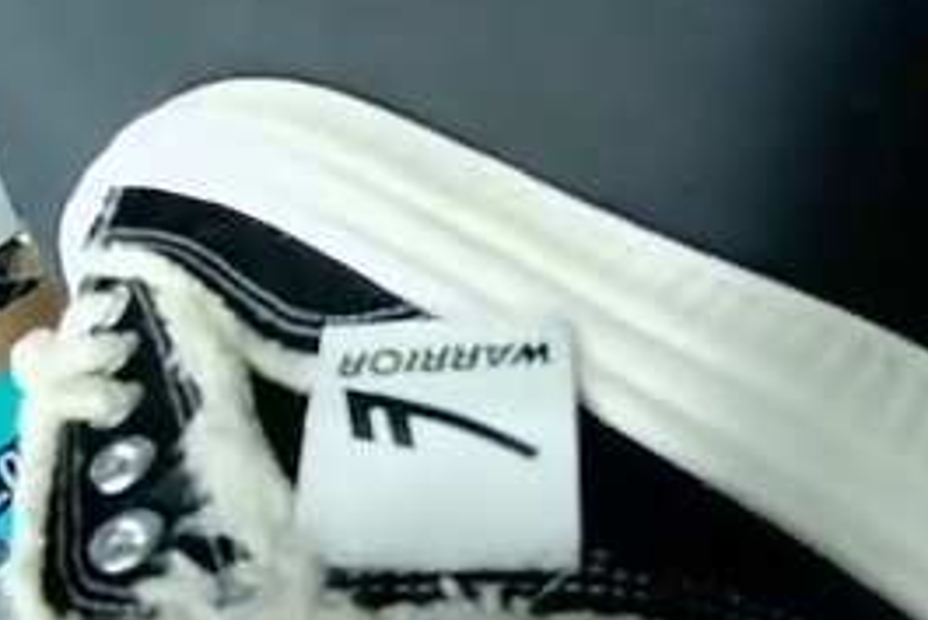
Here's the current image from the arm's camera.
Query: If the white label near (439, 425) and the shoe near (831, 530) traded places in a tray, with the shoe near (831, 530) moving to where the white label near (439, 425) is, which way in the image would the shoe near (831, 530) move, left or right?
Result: left
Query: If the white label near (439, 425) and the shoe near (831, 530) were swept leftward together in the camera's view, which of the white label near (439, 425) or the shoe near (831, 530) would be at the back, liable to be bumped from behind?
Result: the shoe
